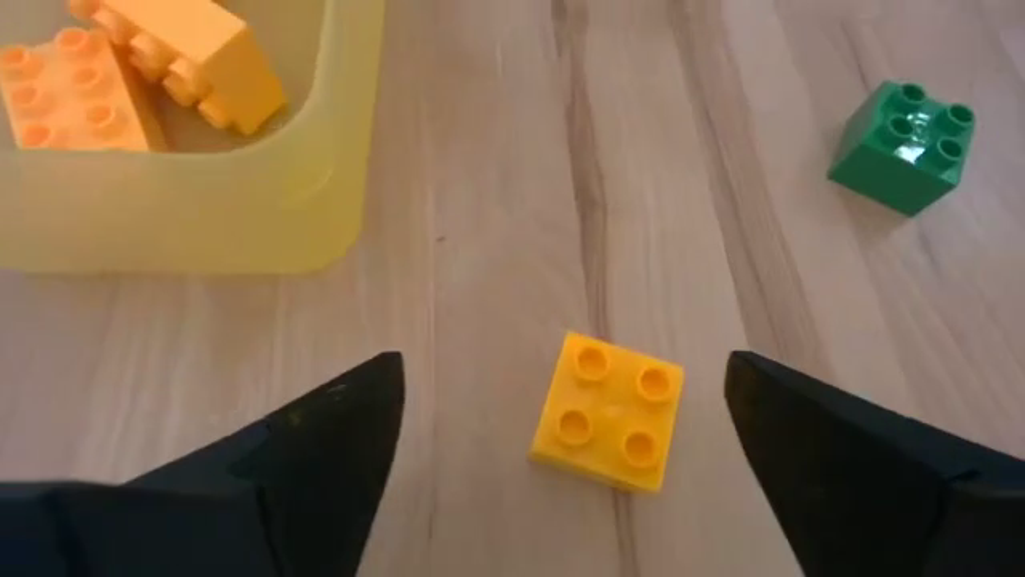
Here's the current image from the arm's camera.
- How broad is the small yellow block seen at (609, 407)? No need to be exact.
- That'd be about 3 cm.
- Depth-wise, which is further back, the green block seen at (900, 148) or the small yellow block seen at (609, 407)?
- The farther one is the green block.
